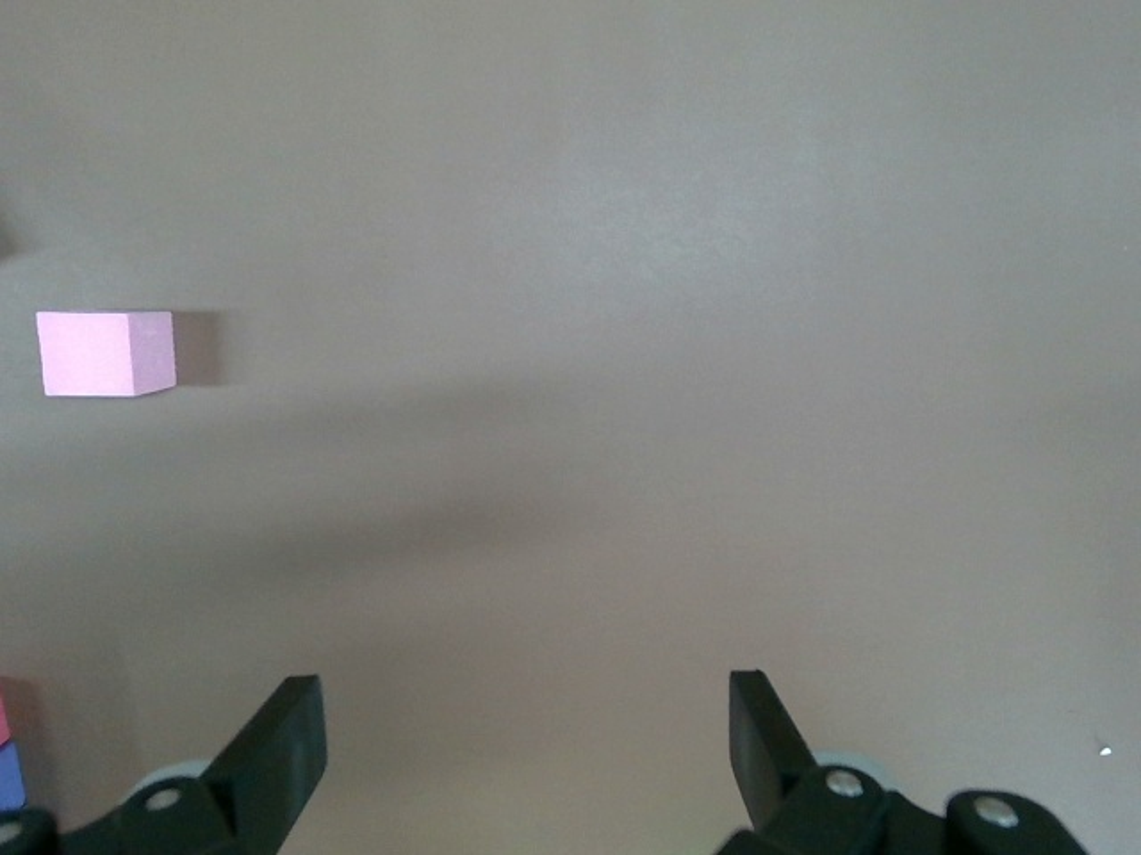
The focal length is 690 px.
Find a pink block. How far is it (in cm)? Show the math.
Pixel: (97, 355)
Edges: (106, 312), (106, 396)
Size in pixels = 396 − 312 = 84 px
Actual size ≈ 5.9 cm
Distance = focal length × actual size / size in pixels = 690 × 5.9 / 84 = 48.5 cm
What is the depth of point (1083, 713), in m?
0.624
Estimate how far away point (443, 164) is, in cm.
52.2
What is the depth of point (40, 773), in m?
0.599
